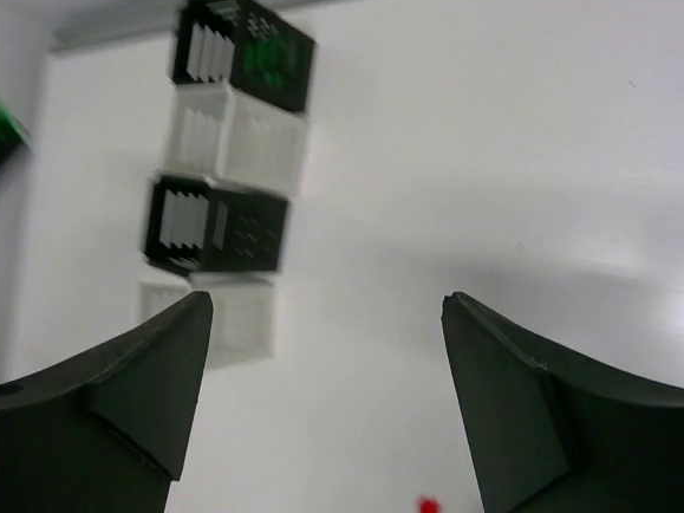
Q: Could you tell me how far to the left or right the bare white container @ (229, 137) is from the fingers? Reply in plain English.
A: The off-center distance of the bare white container @ (229, 137) from the gripper centerline is 81 millimeters left.
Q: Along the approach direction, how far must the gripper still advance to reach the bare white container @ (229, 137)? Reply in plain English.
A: The approach-axis offset between the TCP and the bare white container @ (229, 137) is 230 millimeters.
